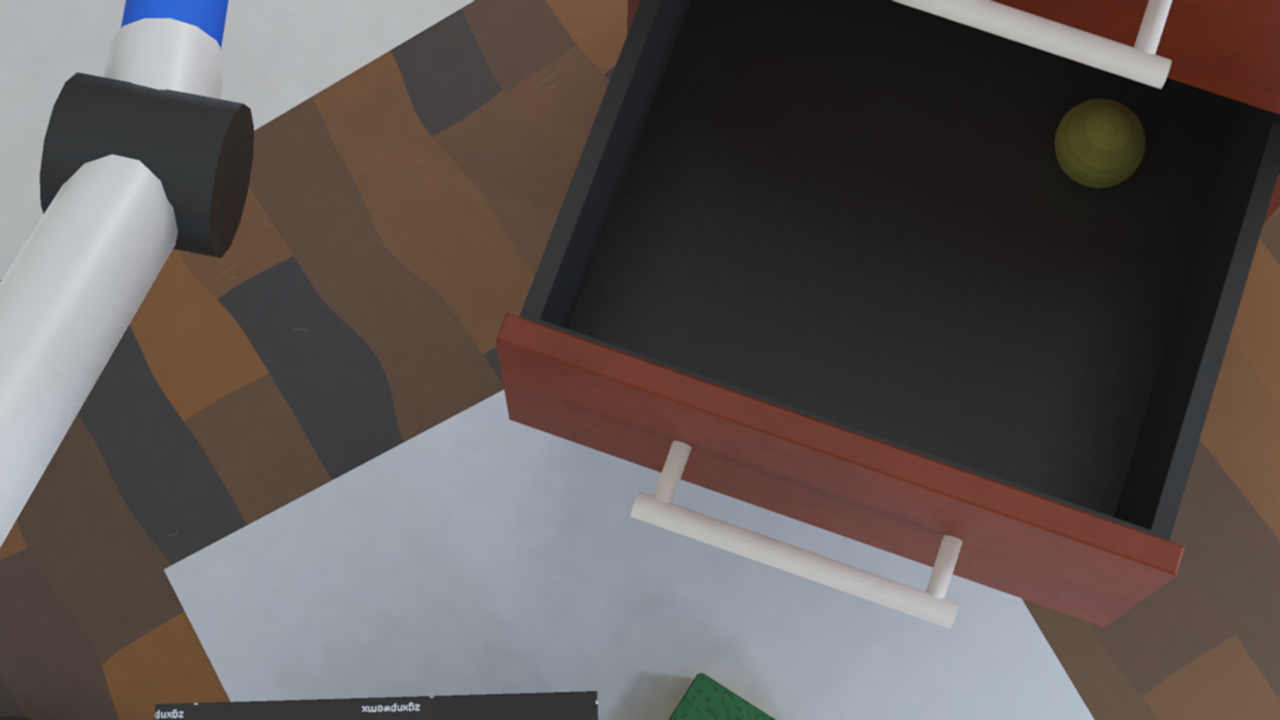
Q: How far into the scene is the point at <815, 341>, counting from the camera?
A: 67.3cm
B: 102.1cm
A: B
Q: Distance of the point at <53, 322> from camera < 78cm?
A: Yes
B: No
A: B
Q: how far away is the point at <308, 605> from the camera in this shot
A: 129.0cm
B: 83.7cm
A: A
